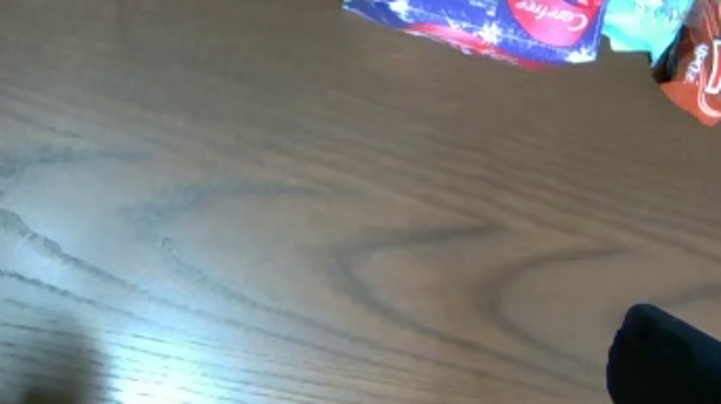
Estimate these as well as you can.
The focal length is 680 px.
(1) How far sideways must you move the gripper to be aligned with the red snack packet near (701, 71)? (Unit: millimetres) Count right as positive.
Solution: +246
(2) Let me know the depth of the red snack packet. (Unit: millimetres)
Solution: 398
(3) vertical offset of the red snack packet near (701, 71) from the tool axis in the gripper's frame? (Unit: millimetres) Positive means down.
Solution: +86
